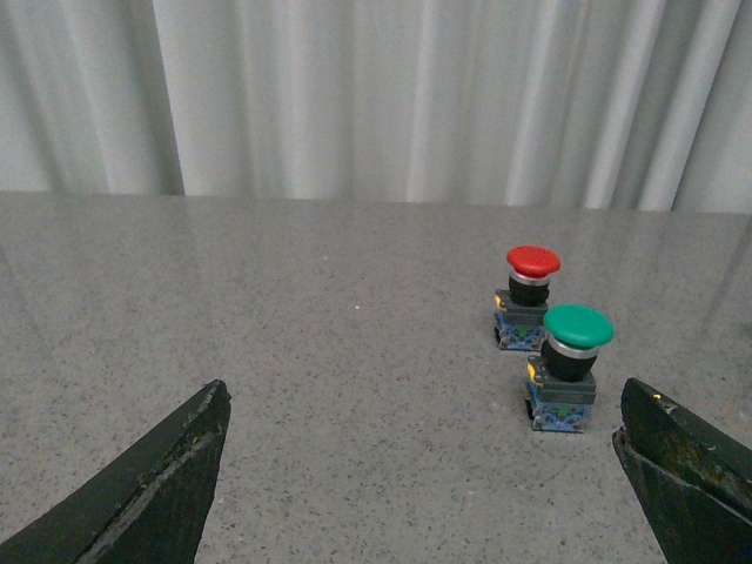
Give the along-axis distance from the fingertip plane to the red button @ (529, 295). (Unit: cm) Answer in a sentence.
The forward distance from the fingertips along the tool axis to the red button @ (529, 295) is 22 centimeters.
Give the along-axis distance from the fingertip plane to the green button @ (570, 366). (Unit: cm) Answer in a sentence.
The forward distance from the fingertips along the tool axis to the green button @ (570, 366) is 13 centimeters.
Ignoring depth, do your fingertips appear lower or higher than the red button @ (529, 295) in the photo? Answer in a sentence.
The fingertips are lower in the photo.
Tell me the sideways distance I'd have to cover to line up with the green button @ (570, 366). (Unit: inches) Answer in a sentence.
To line the gripper up with the green button @ (570, 366), it needs to move 4 inches to the right.
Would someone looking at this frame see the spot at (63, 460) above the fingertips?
No.
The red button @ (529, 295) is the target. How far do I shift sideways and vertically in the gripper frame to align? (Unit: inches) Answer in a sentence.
The sideways and vertical offset from the gripper's axis to the red button @ (529, 295) is 4 inches to the right and 4 inches down.
